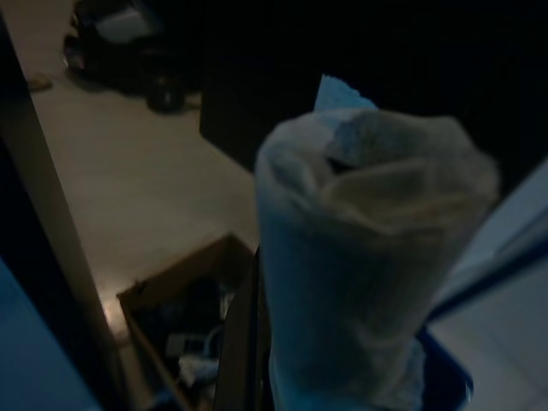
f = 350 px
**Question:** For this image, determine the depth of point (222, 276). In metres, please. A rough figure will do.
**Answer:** roughly 0.82 metres

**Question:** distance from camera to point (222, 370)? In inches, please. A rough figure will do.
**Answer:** roughly 3 inches

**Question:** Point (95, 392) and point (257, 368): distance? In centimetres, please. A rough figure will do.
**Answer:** roughly 57 centimetres

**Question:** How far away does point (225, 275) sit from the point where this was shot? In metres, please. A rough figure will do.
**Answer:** roughly 0.82 metres

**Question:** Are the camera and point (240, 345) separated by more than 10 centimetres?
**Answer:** no

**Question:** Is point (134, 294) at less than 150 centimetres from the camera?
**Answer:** yes

